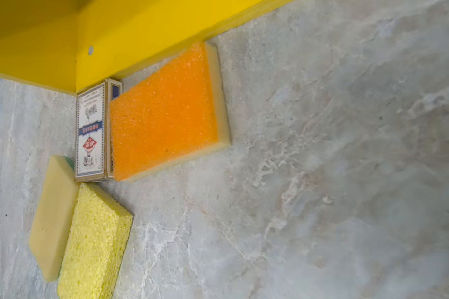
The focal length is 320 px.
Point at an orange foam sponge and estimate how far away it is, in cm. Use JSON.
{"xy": [169, 125], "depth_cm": 24.0}
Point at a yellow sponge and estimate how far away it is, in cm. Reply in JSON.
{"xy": [102, 221], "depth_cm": 30.0}
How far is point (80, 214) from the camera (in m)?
0.327
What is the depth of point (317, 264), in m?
0.177
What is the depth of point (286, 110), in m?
0.198
